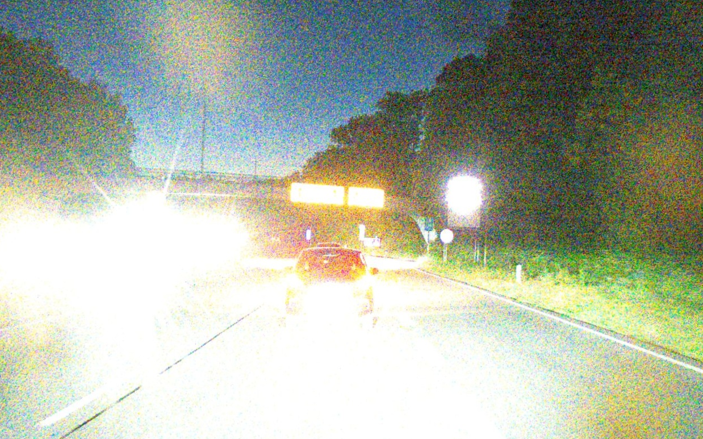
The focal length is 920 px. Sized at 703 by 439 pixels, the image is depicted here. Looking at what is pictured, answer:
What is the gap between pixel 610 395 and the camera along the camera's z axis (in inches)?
383

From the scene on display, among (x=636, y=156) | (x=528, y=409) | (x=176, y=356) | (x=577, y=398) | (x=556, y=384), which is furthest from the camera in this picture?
(x=636, y=156)

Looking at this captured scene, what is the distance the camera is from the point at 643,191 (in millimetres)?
25410

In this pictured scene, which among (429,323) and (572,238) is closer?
(429,323)

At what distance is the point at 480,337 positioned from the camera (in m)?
16.1

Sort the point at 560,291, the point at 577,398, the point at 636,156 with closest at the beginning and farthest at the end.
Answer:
the point at 577,398 → the point at 560,291 → the point at 636,156

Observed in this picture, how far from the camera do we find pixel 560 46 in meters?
34.0

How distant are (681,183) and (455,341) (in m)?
10.3

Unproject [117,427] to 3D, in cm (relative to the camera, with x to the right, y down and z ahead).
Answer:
(-199, 170, 789)

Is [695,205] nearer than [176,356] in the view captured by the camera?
No

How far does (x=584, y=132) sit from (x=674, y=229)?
235 inches

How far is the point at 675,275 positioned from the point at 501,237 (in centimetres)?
3064

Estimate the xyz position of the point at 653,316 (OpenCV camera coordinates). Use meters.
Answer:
(6.03, 1.85, 18.04)

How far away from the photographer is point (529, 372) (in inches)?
457

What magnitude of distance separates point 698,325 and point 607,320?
3.56 metres

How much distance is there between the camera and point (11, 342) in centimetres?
1489

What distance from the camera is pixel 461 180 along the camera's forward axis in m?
54.8

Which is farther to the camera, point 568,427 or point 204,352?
point 204,352

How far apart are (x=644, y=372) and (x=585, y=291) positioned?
37.1 feet

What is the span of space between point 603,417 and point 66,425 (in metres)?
4.89

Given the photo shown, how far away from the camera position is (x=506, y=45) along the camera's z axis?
4279 centimetres

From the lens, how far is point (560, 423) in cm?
820

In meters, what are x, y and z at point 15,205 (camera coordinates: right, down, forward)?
(-26.44, -1.06, 73.54)
